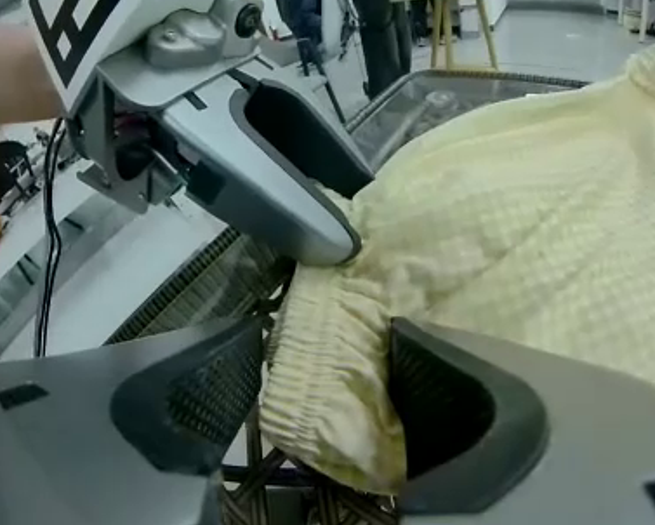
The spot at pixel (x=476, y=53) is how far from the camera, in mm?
around 1750 millimeters
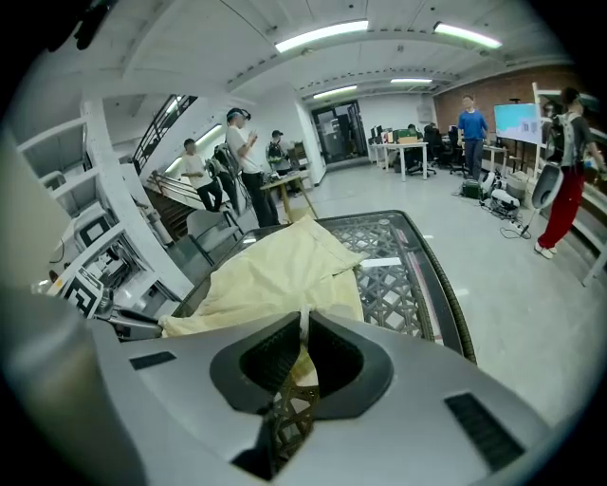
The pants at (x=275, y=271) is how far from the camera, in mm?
around 315 millimeters
